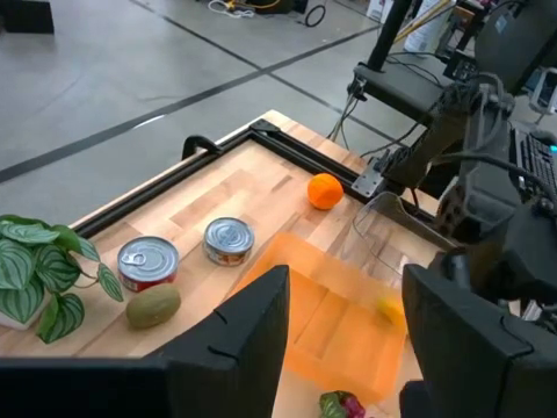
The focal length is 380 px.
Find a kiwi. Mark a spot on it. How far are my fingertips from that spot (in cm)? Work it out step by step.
Where the fingertips would meet: pixel (350, 278), depth ≈ 11.0 cm
Kiwi: pixel (152, 304), depth ≈ 50.1 cm
Ahead = object depth − fingertip depth = 50.1 − 11.0 = 39.1 cm
Right of the fingertips ≈ -22.8 cm
Down from the fingertips ≈ 10.5 cm
Straight-line distance = √(ahead² + right² + down²) = √(39.1² + (-22.8)² + 10.5²) = 46.5 cm
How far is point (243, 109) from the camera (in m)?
2.680
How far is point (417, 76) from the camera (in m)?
1.253
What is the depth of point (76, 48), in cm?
255.1
